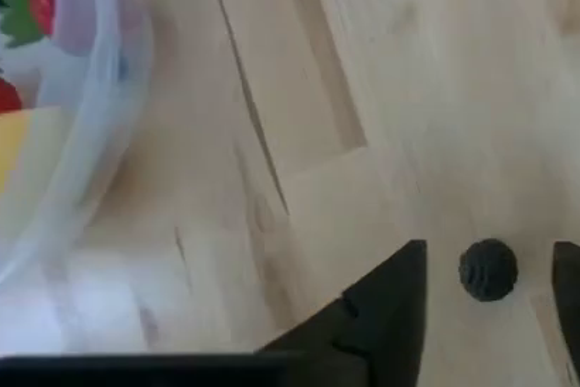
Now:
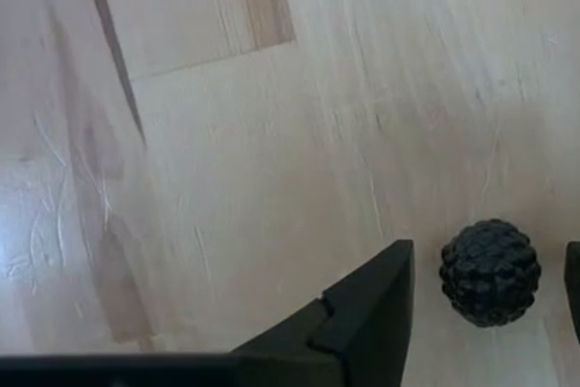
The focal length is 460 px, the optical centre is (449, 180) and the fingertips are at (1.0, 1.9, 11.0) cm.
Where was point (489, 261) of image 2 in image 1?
[486, 261]
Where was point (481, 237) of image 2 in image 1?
[481, 248]
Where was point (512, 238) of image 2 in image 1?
[500, 247]
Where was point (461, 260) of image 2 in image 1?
[470, 262]
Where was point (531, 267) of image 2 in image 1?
[511, 263]
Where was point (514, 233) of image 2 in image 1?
[500, 244]
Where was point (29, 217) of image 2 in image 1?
[227, 259]
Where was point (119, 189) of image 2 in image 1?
[273, 238]
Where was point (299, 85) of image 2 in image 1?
[371, 169]
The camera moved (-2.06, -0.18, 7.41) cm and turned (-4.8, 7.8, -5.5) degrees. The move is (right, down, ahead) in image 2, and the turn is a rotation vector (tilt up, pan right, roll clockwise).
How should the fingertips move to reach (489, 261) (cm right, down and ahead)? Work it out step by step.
Match in image 1: (486, 261)
Lens distortion: small
With the camera's turn undone = (486, 261) rotated by (4.8, -7.8, 5.5) degrees = (417, 222)
Parallax in x = 417 - 489 = -72 px
Pixels from centre = 417 - 449 = -32 px
Depth = (focal length · move right - pixels from centre · move ahead) / parallax = (460 · (-2.06) - (-32) · 7.41) / (-72) = (-947.6 - (-237.12)) / (-72) = -710.48 / (-72) = 9.9 cm
Right of the camera = (x - centre x) · depth / focal length = (489 - 449) · 9.9 / 460 = 0.9 cm
Down from the camera = (y - centre y) · depth / focal length = (261 - 180) · 9.9 / 460 = 1.7 cm
From the fingertips = (right, down, depth) - fingertips = (0.9, 1.7, 9.9) - (1.0, 1.9, 11.0) = (-0.1, -0.2, -1.1) cm
Between the fingers? yes
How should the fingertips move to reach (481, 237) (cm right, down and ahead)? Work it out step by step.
Match in image 1: (481, 248)
Lens distortion: small
With the camera's turn undone = (481, 248) rotated by (4.8, -7.8, 5.5) degrees = (414, 209)
Parallax in x = 414 - 481 = -67 px
Pixels from centre = 414 - 449 = -35 px
Depth = (focal length · move right - pixels from centre · move ahead) / parallax = (460 · (-2.06) - (-35) · 7.41) / (-67) = (-947.6 - (-259.35)) / (-67) = -688.25 / (-67) = 10.3 cm
Right of the camera = (x - centre x) · depth / focal length = (481 - 449) · 10.3 / 460 = 0.7 cm
Down from the camera = (y - centre y) · depth / focal length = (237 - 180) · 10.3 / 460 = 1.3 cm
From the fingertips = (right, down, depth) - fingertips = (0.7, 1.3, 10.3) - (1.0, 1.9, 11.0) = (-0.3, -0.6, -0.7) cm
Between the fingers? yes
